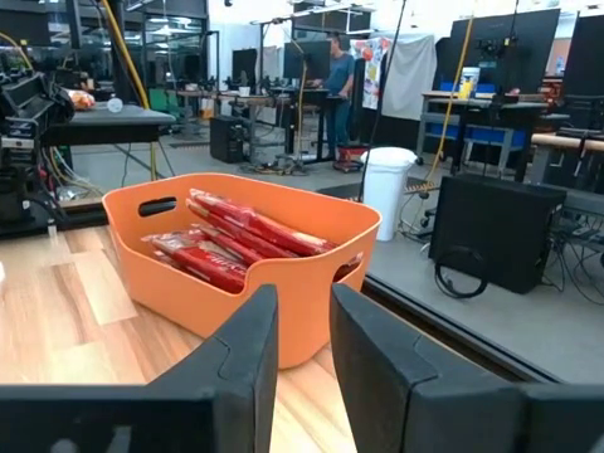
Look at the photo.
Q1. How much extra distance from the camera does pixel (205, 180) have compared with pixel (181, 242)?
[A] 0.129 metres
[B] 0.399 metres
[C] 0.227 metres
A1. A

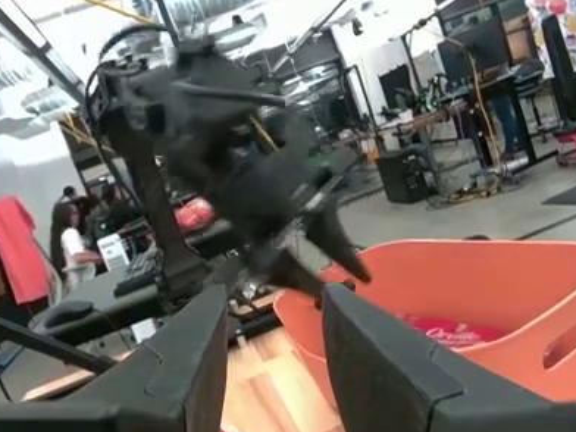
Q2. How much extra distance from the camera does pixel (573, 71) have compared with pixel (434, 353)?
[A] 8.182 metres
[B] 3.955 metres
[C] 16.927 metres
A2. B

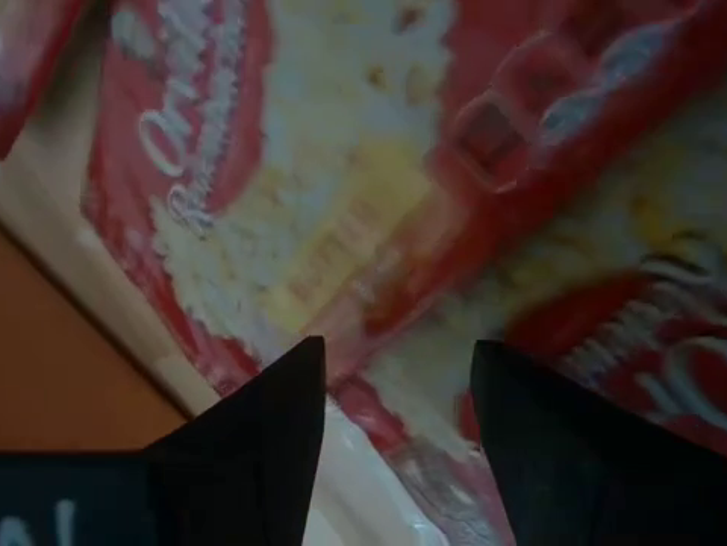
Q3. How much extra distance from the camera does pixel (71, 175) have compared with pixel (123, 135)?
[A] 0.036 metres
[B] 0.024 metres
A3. A

